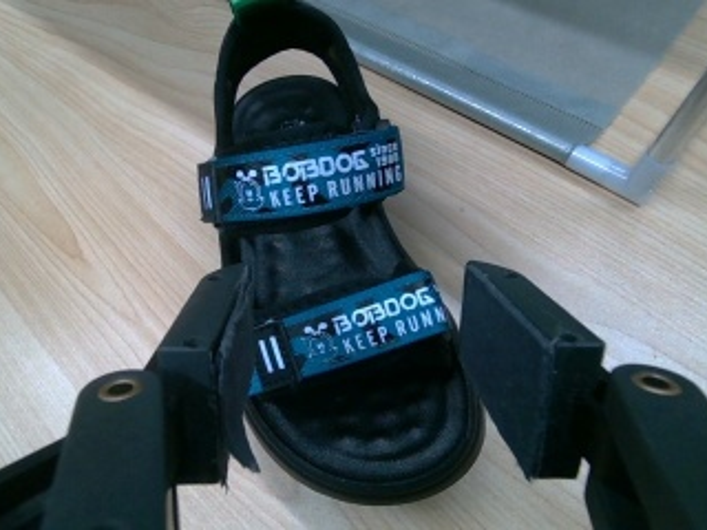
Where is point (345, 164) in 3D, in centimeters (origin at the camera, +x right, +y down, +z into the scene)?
(-0.2, -2.7, 13.1)

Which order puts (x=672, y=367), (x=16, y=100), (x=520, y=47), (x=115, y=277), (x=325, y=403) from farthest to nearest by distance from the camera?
1. (x=16, y=100)
2. (x=520, y=47)
3. (x=115, y=277)
4. (x=672, y=367)
5. (x=325, y=403)

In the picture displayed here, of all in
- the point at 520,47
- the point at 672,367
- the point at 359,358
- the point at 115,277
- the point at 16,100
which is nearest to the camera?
the point at 359,358

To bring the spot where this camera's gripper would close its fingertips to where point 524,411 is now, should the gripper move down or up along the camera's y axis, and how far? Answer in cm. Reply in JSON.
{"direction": "down", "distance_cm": 1.7}

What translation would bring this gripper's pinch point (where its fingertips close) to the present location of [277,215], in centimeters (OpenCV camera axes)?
(-2.2, -2.0, 1.9)

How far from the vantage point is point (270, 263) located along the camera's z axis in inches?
7.17

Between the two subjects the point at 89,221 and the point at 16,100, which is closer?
the point at 89,221

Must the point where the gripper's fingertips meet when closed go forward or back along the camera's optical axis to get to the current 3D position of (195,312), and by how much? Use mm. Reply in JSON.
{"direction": "back", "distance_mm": 32}

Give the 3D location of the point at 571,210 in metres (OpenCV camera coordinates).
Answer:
(0.095, -0.024, 0.216)

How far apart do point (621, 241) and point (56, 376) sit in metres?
0.251

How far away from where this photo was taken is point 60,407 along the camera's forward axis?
19.7cm

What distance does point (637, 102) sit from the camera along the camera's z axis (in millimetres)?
238

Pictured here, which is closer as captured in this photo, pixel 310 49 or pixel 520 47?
pixel 310 49

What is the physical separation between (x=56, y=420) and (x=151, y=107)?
0.573 feet

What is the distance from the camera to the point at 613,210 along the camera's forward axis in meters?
0.215

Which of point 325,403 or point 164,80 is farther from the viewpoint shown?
point 164,80

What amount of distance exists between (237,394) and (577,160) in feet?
0.635

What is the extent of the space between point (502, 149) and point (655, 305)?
0.094 m

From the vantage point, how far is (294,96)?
217 mm

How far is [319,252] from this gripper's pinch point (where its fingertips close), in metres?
0.073

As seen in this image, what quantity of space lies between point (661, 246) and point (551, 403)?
16.6cm

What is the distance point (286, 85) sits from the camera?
0.721ft

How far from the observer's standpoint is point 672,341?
18.9 centimetres

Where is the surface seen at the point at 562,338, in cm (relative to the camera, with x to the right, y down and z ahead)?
(3.0, 1.1, 7.3)

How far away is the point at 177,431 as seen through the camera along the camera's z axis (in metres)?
0.067

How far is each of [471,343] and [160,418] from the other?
0.063 metres

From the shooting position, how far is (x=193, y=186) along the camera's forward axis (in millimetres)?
241
